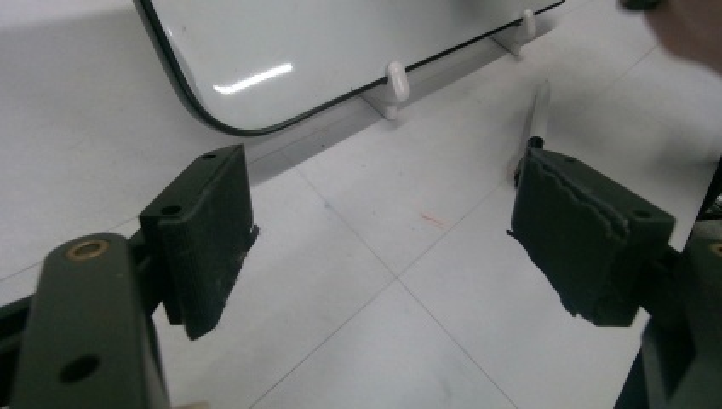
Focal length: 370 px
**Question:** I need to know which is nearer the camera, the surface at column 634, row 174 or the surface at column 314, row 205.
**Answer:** surface at column 314, row 205

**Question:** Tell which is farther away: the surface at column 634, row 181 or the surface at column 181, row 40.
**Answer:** surface at column 634, row 181

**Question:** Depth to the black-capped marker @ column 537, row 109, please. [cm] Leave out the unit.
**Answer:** 27.5

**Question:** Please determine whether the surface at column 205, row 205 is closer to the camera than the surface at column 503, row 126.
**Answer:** Yes.

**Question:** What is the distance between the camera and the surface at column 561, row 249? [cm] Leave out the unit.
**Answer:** 8.8

